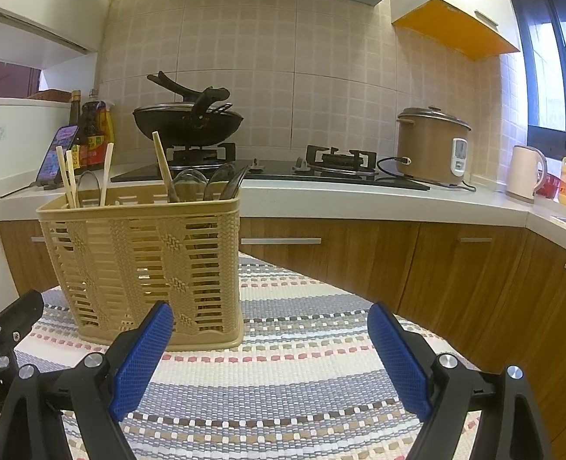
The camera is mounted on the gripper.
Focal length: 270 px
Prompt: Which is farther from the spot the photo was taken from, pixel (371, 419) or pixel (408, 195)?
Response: From the camera's viewpoint, the farther of pixel (371, 419) and pixel (408, 195) is pixel (408, 195).

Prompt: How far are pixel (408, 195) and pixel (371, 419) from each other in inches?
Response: Measured point to point, pixel (408, 195) and pixel (371, 419) are 16.6 inches apart.

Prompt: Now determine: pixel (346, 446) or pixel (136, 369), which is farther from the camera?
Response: For pixel (346, 446) versus pixel (136, 369), the deeper object is pixel (346, 446).

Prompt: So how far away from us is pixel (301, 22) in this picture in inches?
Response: The distance between the lens and pixel (301, 22) is 32.8 inches.

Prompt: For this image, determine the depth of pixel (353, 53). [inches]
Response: The z-distance from the camera to pixel (353, 53) is 35.5 inches.

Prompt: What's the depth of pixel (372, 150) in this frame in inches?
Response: The z-distance from the camera to pixel (372, 150) is 41.4 inches.

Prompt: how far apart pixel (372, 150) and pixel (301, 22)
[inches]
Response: The estimated distance from pixel (301, 22) to pixel (372, 150) is 24.2 inches.

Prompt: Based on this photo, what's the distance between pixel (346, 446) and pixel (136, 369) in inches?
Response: Straight-line distance, pixel (346, 446) to pixel (136, 369): 6.5 inches.

